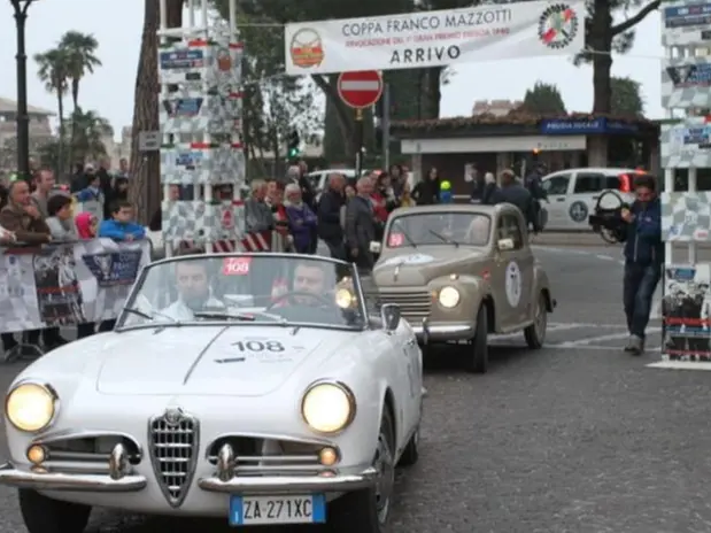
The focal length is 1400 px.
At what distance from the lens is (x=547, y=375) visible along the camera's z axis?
12.9 m

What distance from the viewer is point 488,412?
35.5 feet

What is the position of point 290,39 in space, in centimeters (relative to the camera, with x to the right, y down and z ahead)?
(-93, -323, 1997)

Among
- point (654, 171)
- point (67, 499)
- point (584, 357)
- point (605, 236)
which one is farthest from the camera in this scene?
point (654, 171)

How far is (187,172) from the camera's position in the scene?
55.4ft

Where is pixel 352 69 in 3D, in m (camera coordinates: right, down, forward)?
(-0.05, -2.77, 19.72)

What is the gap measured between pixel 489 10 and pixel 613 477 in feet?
37.3

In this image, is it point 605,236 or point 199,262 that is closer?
point 199,262

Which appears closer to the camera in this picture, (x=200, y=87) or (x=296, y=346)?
(x=296, y=346)

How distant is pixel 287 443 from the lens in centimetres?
610

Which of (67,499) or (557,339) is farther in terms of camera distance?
(557,339)

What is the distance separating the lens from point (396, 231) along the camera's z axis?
14.3m

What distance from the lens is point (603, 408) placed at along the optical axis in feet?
36.0

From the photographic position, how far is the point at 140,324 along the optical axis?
7.56 meters

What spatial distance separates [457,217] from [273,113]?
213ft

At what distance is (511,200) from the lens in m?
21.9

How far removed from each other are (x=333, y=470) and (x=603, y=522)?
6.14ft

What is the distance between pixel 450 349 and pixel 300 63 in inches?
254

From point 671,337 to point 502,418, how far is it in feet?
11.8

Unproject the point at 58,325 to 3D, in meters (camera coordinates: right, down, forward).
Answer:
(-3.02, 0.60, 14.22)

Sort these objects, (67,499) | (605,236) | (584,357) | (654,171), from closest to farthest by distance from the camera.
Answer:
(67,499)
(584,357)
(605,236)
(654,171)

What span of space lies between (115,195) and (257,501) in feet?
60.8

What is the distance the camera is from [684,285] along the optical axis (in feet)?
44.0
